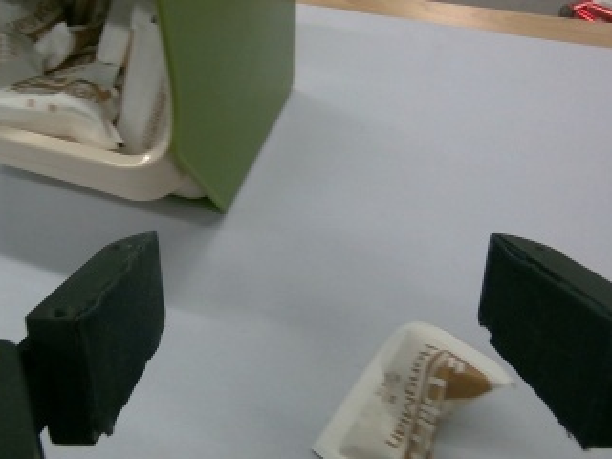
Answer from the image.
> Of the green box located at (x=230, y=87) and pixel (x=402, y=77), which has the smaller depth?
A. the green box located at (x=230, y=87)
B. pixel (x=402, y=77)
A
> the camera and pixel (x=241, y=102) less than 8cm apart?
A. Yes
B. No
B
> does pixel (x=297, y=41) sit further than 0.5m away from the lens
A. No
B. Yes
A
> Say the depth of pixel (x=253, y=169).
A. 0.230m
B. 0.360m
A
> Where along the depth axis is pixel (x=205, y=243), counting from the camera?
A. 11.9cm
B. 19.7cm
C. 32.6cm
B
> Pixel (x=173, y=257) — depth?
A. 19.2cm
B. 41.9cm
A
